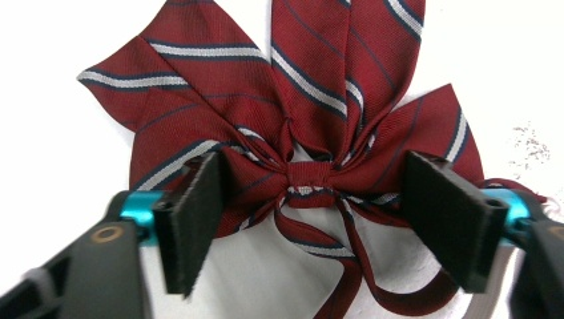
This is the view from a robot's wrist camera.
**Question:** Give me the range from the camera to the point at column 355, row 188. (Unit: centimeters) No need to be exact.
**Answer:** Maybe 9 centimeters.

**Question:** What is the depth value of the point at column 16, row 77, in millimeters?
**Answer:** It's 126 millimeters away.

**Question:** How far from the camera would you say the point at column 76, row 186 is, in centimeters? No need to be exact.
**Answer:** Roughly 12 centimeters from the viewpoint.

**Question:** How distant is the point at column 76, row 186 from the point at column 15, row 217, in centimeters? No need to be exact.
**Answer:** My estimate is 3 centimeters.

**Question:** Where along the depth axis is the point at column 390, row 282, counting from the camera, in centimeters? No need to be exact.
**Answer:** It's about 11 centimeters away.

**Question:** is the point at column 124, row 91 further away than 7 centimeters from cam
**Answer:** Yes.

